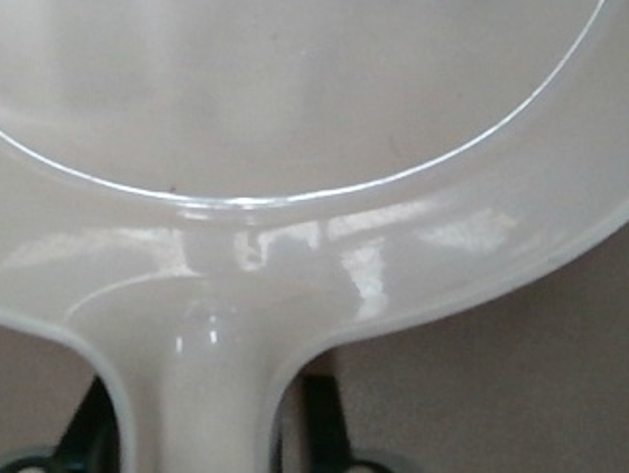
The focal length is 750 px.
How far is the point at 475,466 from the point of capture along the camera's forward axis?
0.691 feet

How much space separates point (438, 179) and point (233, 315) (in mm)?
64

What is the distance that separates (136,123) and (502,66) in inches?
3.86

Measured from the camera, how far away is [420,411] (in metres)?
0.21

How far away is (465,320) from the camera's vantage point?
7.93 inches

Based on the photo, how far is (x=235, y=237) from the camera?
7.70 inches

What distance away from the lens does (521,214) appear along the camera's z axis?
0.17 meters

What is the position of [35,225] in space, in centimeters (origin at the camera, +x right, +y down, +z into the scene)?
(-7.0, -0.3, 18.5)

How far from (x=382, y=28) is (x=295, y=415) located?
0.329ft

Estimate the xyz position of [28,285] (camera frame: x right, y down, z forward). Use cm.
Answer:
(-6.3, 1.1, 16.3)

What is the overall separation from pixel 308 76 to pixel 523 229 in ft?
0.22

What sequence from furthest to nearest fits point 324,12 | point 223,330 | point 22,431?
1. point 22,431
2. point 324,12
3. point 223,330

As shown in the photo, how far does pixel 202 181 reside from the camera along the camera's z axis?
0.662 feet

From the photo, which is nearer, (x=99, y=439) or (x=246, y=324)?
(x=99, y=439)

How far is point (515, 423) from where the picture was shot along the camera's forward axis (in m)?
0.21

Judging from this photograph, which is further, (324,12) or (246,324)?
(324,12)

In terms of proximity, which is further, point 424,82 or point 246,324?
point 424,82

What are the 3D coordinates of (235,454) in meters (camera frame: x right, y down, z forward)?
(-0.016, 0.043, 0.154)

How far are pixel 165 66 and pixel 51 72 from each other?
3.2cm

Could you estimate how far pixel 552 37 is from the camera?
193mm

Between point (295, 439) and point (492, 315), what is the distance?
7.0 cm

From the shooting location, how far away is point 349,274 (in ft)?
0.59

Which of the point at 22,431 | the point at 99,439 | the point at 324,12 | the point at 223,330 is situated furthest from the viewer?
the point at 22,431
